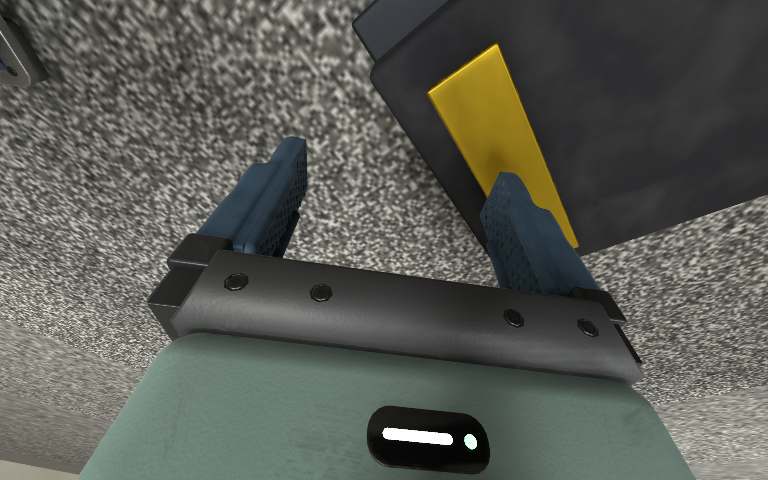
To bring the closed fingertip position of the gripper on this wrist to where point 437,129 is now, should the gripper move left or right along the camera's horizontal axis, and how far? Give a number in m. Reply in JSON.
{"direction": "right", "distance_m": 0.032}

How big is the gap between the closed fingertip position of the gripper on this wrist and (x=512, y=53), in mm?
120

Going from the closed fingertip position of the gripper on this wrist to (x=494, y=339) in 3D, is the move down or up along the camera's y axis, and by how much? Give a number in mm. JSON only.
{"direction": "down", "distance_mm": 52}

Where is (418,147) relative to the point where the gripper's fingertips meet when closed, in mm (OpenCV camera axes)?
(19, -43, 82)

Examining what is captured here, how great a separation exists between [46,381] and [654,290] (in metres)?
1.568

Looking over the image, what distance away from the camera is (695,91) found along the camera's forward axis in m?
0.191

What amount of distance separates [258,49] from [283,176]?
234 millimetres

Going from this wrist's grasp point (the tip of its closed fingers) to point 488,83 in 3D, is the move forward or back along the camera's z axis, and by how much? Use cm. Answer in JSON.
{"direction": "forward", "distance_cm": 3.9}

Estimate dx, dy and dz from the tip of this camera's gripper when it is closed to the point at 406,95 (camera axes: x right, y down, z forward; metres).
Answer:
(0.008, -0.072, 0.056)

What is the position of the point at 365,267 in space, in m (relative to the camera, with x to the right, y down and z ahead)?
(-0.029, 0.043, 0.460)

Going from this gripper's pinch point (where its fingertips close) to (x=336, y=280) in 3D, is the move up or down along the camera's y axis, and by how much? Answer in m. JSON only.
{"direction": "down", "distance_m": 0.040}

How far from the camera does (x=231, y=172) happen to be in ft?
1.180

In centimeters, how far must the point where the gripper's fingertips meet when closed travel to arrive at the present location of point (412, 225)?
24.9

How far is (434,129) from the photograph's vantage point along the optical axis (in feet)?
0.726

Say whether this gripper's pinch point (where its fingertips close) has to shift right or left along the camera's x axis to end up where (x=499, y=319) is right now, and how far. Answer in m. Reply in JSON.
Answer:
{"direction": "right", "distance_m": 0.017}

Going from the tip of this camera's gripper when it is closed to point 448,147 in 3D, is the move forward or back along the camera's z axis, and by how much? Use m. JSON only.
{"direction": "forward", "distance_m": 0.080}

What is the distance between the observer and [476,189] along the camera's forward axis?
0.253 meters

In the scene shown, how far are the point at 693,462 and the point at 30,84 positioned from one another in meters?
1.871

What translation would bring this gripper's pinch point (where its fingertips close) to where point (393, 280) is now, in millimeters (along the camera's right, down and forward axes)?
(-6, 41, -82)

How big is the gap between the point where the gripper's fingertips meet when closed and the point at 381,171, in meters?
0.202
